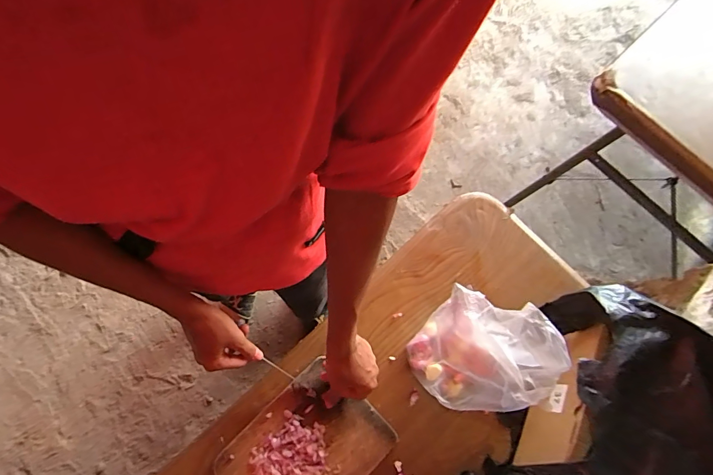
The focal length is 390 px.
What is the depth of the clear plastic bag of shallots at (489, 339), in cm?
52.2
